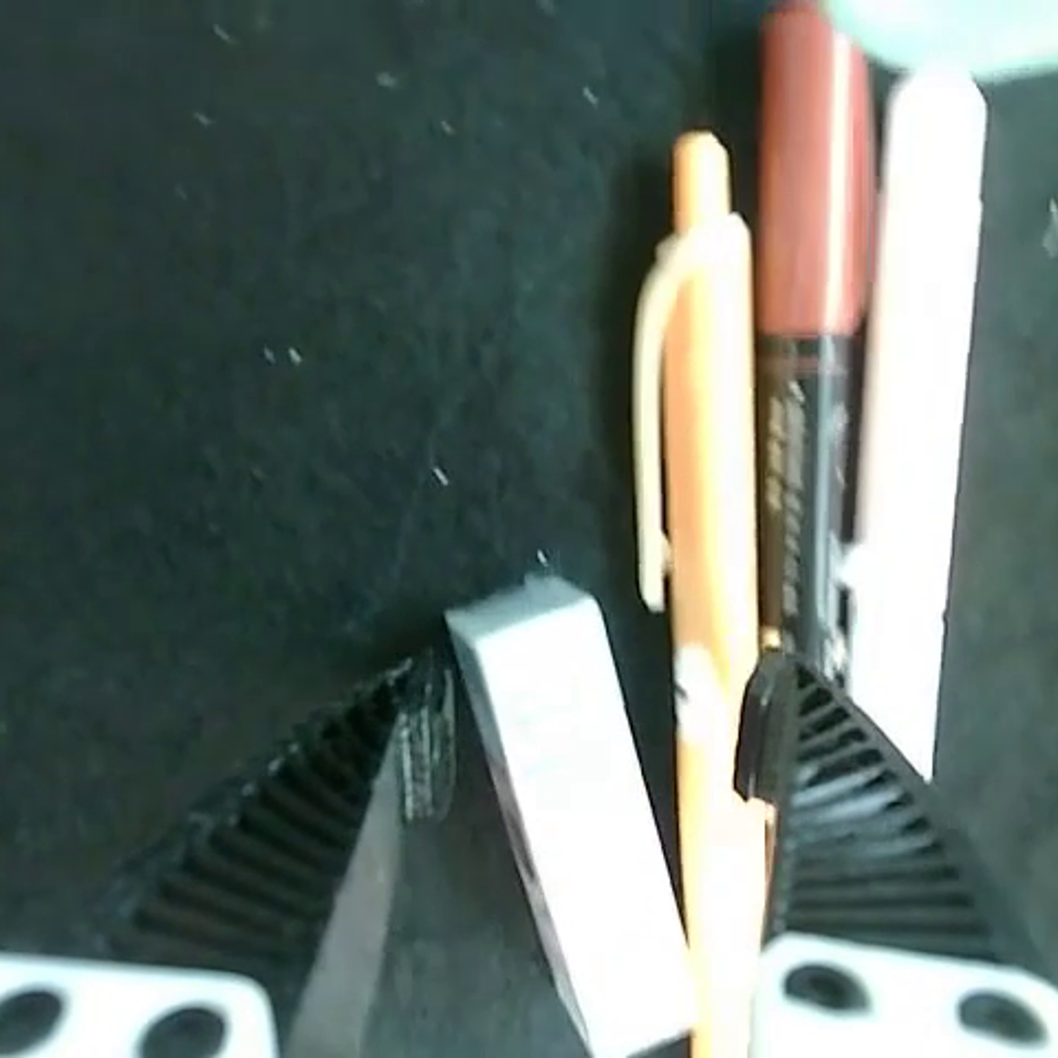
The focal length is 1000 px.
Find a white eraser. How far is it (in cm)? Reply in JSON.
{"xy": [558, 838], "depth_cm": 13.3}
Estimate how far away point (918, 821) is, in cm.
9.4
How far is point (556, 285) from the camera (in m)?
0.140
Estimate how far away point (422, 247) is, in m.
0.133
